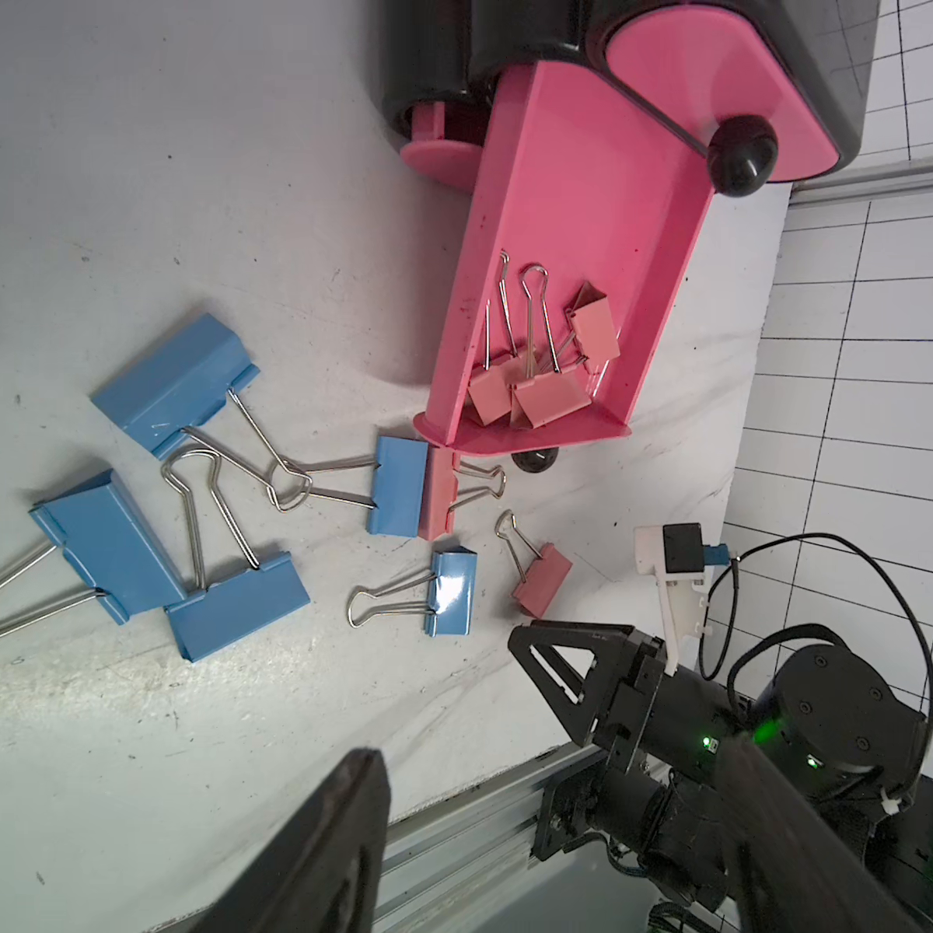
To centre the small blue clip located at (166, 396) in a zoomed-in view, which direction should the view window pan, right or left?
left
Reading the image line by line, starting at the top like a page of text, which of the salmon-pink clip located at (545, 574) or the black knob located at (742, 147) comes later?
the salmon-pink clip
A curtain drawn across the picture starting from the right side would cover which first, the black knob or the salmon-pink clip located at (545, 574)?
the black knob
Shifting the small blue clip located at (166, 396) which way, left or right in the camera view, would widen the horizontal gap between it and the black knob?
left
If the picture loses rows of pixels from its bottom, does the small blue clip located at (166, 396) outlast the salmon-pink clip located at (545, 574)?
yes
